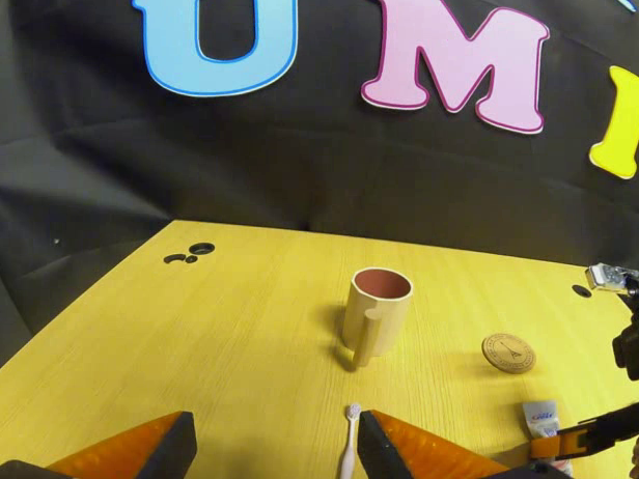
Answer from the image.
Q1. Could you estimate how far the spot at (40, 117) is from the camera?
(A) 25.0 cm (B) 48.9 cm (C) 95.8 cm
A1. B

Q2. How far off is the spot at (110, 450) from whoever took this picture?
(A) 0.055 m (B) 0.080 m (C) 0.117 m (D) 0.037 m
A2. B

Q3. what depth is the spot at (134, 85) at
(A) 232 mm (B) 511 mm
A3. B

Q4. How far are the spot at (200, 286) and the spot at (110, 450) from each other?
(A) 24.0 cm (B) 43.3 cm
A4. B

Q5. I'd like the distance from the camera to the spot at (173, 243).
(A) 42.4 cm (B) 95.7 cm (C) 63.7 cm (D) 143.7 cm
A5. C

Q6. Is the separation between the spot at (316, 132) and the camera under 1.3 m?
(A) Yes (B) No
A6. A

